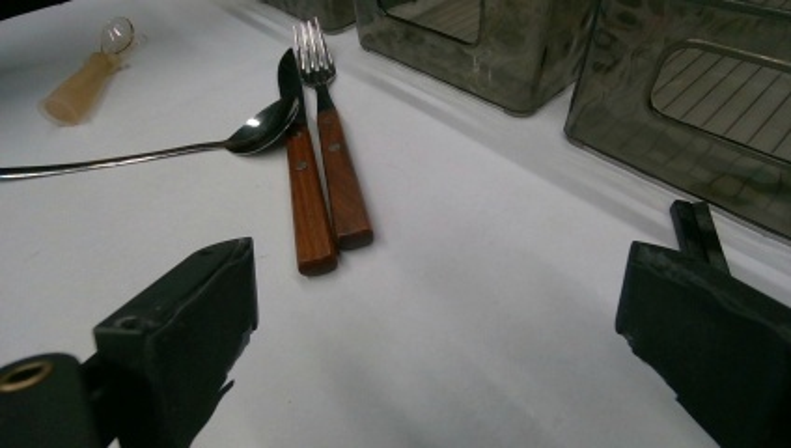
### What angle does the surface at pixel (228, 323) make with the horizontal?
90 degrees

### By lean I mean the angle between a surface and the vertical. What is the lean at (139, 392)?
38 degrees

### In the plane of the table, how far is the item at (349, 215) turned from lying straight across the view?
75 degrees

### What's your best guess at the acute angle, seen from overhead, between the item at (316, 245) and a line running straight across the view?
75 degrees

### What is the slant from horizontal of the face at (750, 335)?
80 degrees

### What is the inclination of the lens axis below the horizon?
49 degrees

